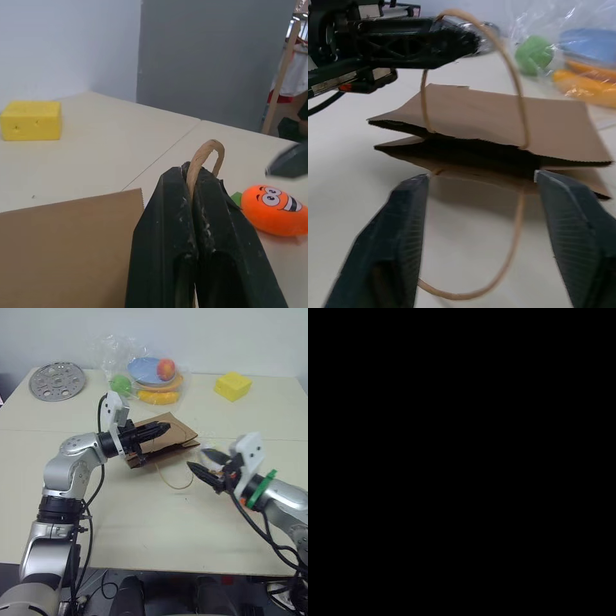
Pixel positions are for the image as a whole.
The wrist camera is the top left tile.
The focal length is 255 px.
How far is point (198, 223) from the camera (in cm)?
6.4
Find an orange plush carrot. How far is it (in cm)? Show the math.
Position in the image: (280, 211)
Endpoints: (265, 232), (289, 195)
Size in the image = √((289 - 265)² + (232 - 195)²) = 44 px
Real size ≈ 5.6 cm
Depth = focal length · real size / size in the image = 255 · 5.6 / 44 = 32.5 cm
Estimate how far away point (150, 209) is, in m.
0.069
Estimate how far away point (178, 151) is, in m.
0.498
